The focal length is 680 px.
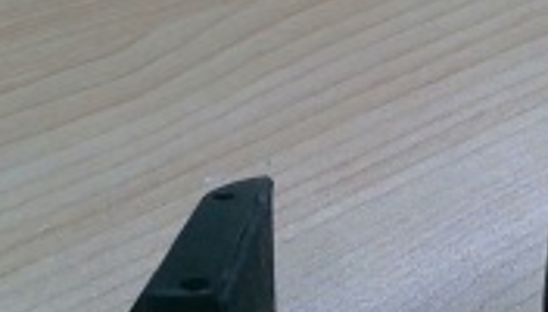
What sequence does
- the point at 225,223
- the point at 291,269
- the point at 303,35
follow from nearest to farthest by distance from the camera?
the point at 225,223
the point at 291,269
the point at 303,35

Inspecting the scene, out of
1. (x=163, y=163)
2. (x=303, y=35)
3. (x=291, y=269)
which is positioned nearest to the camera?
(x=291, y=269)

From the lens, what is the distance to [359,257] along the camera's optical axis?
142mm

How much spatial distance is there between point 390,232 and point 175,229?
0.155 ft

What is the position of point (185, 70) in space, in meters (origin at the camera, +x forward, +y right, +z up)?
(0.184, -0.023, 0.022)

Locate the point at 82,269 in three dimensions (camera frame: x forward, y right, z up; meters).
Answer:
(0.147, -0.040, -0.024)

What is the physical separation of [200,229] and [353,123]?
0.086 m

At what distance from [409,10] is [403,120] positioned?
42mm

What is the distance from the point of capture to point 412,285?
0.137 meters

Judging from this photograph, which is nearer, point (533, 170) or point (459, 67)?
point (533, 170)

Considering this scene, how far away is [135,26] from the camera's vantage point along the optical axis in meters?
0.196

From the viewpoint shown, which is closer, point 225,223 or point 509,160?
point 225,223

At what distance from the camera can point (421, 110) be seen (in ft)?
0.549

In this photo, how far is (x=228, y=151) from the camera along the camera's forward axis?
6.48 inches

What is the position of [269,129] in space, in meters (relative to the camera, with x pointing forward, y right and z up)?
(0.168, -0.001, 0.006)

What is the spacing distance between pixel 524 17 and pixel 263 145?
84 mm

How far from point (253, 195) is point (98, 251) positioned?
6.5cm

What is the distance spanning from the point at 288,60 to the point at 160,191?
0.051m

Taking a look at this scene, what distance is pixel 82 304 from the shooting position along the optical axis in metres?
0.142

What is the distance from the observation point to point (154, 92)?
0.589 ft

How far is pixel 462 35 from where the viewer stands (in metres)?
0.183

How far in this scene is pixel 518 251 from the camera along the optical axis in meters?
0.140
